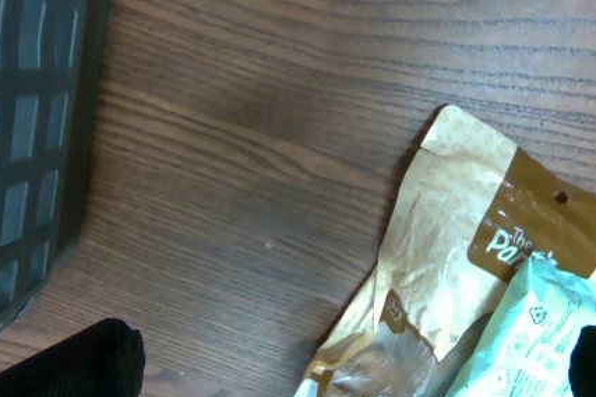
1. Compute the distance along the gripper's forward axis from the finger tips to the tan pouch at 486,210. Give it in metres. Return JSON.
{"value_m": 0.123}
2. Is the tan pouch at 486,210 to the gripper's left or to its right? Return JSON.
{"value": "right"}
